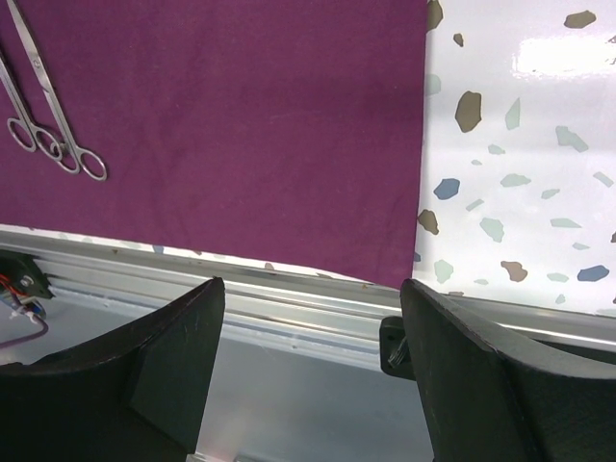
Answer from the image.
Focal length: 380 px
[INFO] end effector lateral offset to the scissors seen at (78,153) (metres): 0.183 left
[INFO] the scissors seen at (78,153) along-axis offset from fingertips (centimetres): 15.4
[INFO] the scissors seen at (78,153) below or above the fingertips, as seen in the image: above
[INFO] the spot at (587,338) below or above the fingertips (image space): below
